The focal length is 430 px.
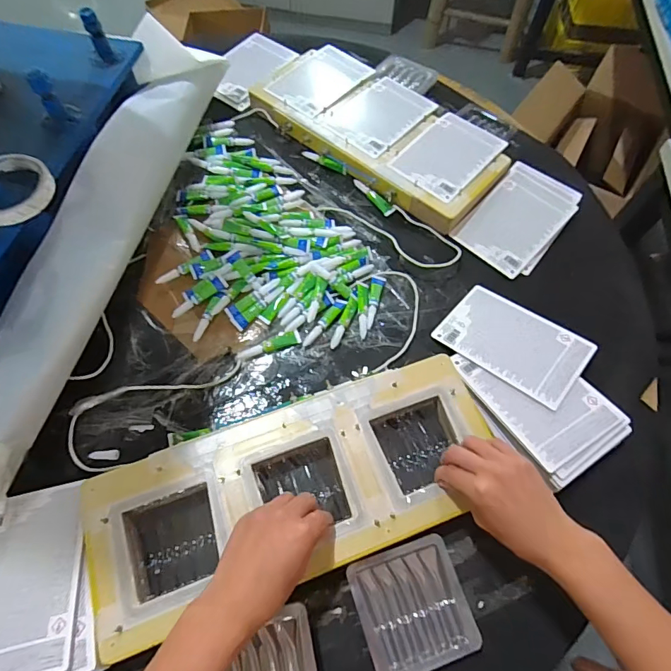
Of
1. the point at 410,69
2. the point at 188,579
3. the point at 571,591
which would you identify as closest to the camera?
the point at 571,591

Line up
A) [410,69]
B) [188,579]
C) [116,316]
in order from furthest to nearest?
[410,69], [116,316], [188,579]

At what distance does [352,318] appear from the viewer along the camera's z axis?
22.45 inches

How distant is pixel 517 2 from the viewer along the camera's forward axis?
193.1 centimetres

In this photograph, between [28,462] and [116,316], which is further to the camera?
[116,316]

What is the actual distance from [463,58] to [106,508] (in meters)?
2.524

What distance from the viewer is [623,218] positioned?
86.1 centimetres

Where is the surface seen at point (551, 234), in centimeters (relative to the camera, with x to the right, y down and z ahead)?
(31.6, -14.8, 62.8)

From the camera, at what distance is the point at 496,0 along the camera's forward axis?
2075 mm

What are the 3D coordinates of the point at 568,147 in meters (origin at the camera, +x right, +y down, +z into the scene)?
(0.732, -0.590, 1.352)

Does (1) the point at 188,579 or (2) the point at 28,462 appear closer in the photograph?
(1) the point at 188,579

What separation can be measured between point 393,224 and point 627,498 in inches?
18.19

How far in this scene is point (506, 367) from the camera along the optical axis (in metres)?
0.524

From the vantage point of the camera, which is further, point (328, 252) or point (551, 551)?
point (328, 252)

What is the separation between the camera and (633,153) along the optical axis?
50.02 inches

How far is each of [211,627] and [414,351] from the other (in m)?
0.363

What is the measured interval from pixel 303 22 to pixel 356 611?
2.357m

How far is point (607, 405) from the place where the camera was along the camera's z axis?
493 mm

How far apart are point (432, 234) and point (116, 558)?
56.1cm

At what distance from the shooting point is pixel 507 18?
207.7cm

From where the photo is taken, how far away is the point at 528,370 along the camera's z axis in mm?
518

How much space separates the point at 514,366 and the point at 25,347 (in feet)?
1.830

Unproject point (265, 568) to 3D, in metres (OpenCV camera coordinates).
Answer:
(-0.056, 0.185, 0.340)
